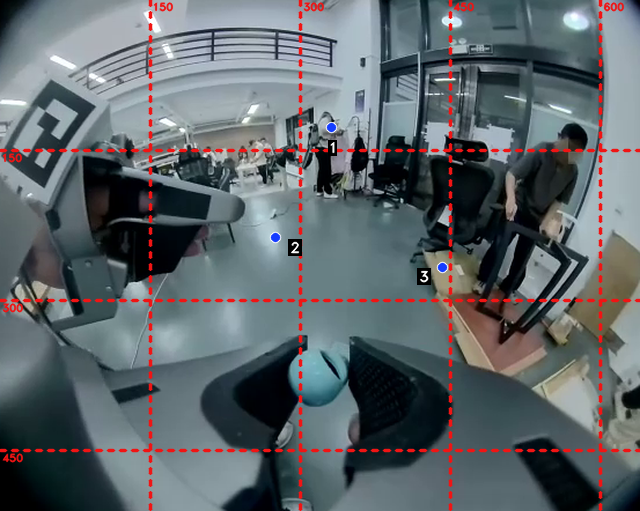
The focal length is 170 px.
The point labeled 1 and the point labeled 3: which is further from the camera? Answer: The point labeled 1
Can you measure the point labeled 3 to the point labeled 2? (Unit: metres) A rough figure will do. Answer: 1.8 m
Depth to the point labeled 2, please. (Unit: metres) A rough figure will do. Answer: 2.1 m
